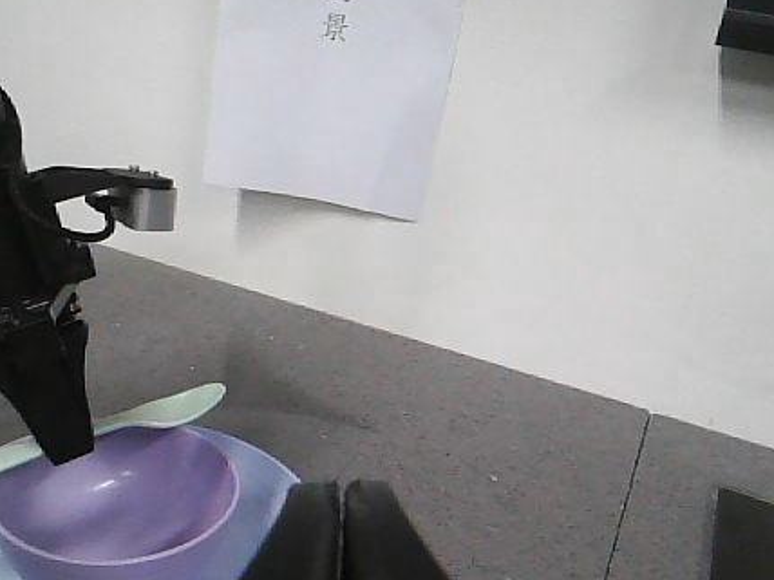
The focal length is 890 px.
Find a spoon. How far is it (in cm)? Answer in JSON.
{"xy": [183, 407], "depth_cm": 55.4}
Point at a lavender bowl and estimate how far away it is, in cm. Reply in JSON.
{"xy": [111, 528], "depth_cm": 54.0}
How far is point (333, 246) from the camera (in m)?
0.87
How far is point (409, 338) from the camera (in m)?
0.86
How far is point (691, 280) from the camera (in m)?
0.74
